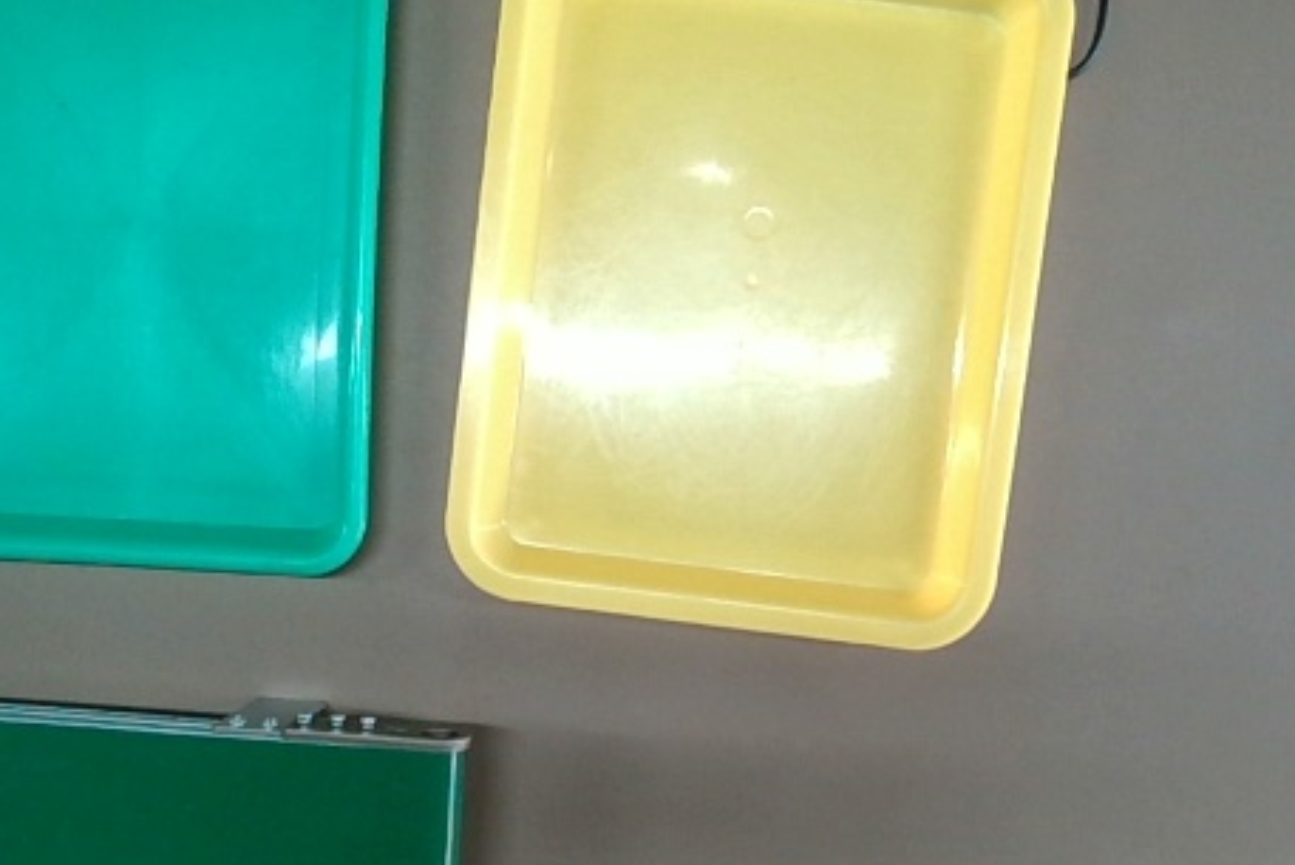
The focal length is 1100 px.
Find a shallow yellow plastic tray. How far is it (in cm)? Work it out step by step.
Pixel: (775, 131)
Opposite edges: (481, 236), (1033, 301)
Size in pixels = √((1033 - 481)² + (301 - 236)²) = 556 px
Physical size ≈ 26.1 cm
Depth = focal length · physical size / size in pixels = 1100 · 26.1 / 556 = 51.6 cm
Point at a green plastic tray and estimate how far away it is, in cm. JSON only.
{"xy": [126, 49], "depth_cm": 54.0}
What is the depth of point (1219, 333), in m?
0.540
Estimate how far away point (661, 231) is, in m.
0.541
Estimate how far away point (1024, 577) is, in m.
0.549
